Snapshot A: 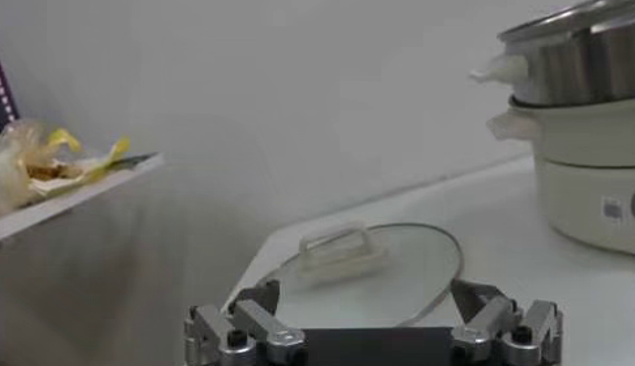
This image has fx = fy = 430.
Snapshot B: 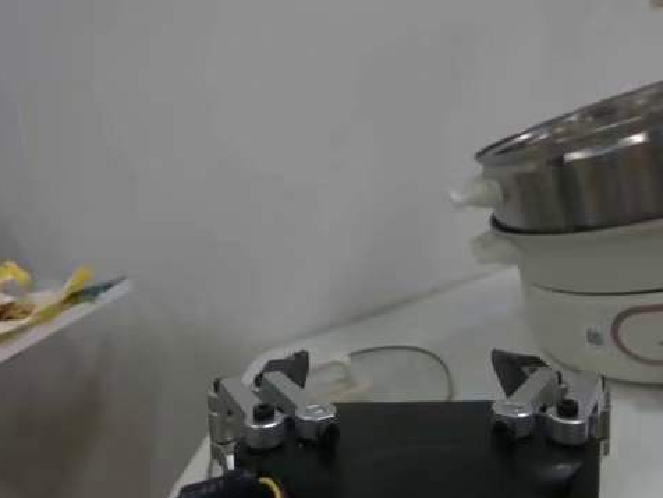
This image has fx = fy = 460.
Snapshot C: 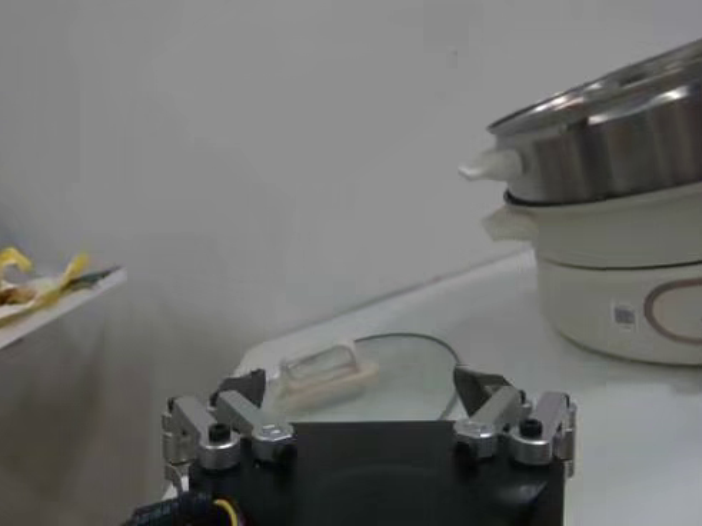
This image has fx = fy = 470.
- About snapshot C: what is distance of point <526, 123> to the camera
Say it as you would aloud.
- Thirty-nine centimetres
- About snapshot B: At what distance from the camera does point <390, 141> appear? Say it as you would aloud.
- Seventy-three centimetres
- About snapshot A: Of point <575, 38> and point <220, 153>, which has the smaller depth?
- Point <575, 38>
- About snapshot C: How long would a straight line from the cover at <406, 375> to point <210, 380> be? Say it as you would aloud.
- Forty-eight centimetres
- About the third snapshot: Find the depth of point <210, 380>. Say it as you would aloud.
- Eighty-six centimetres
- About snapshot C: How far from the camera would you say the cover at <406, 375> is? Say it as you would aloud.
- Fifty-two centimetres
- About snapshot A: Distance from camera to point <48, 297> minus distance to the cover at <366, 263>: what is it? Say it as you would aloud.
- Forty-nine centimetres
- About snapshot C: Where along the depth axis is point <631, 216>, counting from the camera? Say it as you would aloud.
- Thirty-five centimetres
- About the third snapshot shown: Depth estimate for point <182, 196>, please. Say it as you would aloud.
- Seventy-seven centimetres
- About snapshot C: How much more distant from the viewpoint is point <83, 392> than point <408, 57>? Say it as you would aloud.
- Nineteen centimetres
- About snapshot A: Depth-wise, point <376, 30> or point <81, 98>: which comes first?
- Point <376, 30>
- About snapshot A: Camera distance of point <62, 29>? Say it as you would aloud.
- Eighty-one centimetres
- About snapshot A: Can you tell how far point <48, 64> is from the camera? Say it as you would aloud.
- Eighty-four centimetres
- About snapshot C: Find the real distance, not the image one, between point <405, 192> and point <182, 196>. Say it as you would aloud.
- Thirty-seven centimetres
